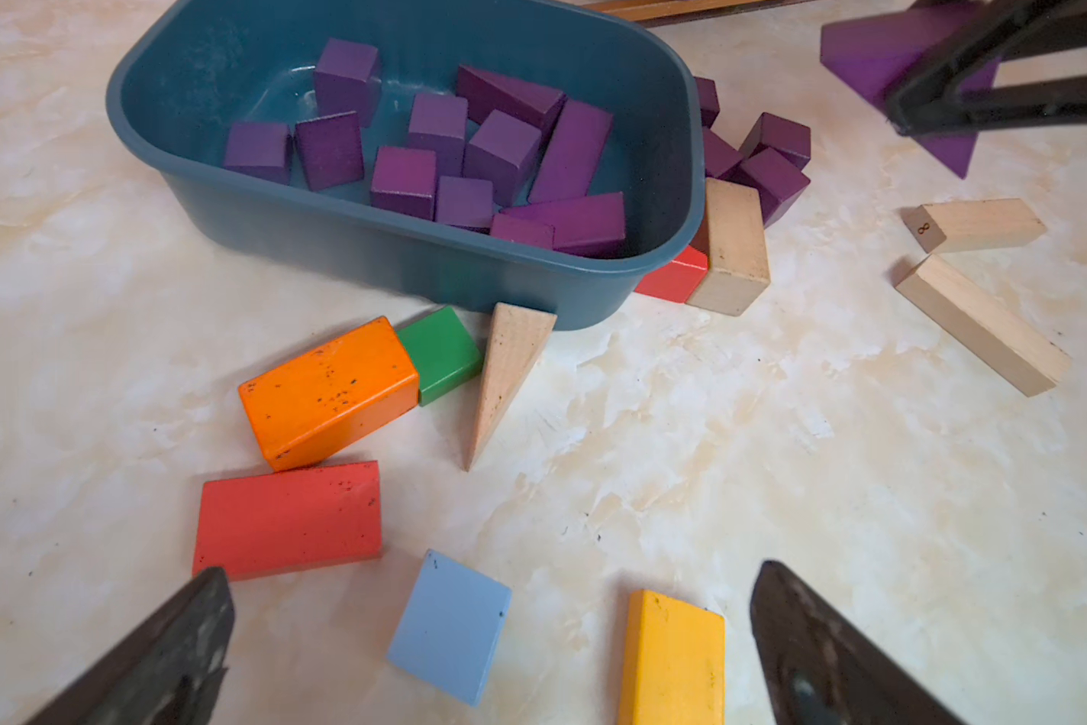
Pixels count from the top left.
**Compute the norm of the vector from the light-blue block at pixel (450, 625) to the yellow block at pixel (672, 681). In millimeters, please. Digits only.**
75

**How wide does the light-blue block at pixel (450, 625) measure, in millimeters? Digits only.**
29

